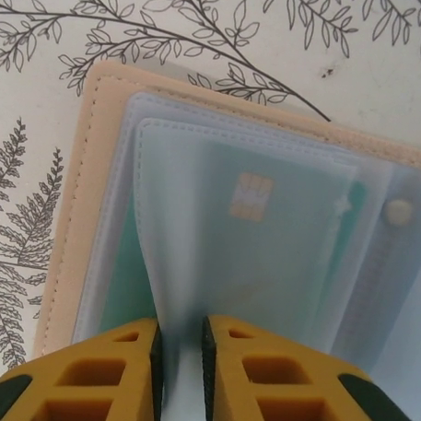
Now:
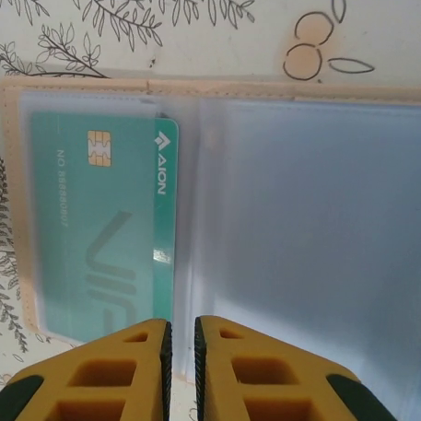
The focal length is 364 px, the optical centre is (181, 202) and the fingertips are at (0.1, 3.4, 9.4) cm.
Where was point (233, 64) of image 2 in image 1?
out of view
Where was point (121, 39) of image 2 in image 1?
[294, 27]
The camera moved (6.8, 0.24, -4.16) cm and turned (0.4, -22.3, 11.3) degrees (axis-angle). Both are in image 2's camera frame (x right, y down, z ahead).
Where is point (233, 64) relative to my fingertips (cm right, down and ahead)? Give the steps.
In image 1: out of view, so can't triangulate
Estimated depth ≈ 10.1 cm
Right of the camera = (x − centre x) × depth / focal length = (233 − 181) × 10.1 / 364 = 1.4 cm
Down from the camera = (y − centre y) × depth / focal length = (64 − 202) × 10.1 / 364 = -3.8 cm
Offset = (right, down, depth) − fingertips = (1.4, -3.8, 10.1) − (0.1, 3.4, 9.4) = (1.3, -7.2, 0.7) cm
Between the fingers? no
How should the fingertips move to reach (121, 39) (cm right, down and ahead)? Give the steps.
In image 1: (294, 27)
Lens distortion: small
Corrected for the turn = (294, 27) rotated by (-0.4, 22.3, -11.3) degrees = (430, -45)
Parallax in x = 430 − 121 = 309 px
Pixels from centre = 430 − 181 = 249 px
Depth = (focal length × move right − pixels from centre × move ahead) / parallax = (364 × 6.8 − 249 × (-4.16)) / 309 = (2475.2 − (-1035.84)) / 309 = 3511.04 / 309 = 11.4 cm
Right of the camera = (x − centre x) × depth / focal length = (121 − 181) × 11.4 / 364 = -1.9 cm
Down from the camera = (y − centre y) × depth / focal length = (39 − 202) × 11.4 / 364 = -5.1 cm
Offset = (right, down, depth) − fingertips = (-1.9, -5.1, 11.4) − (0.1, 3.4, 9.4) = (-2.0, -8.5, 2.0) cm
Between the fingers? no
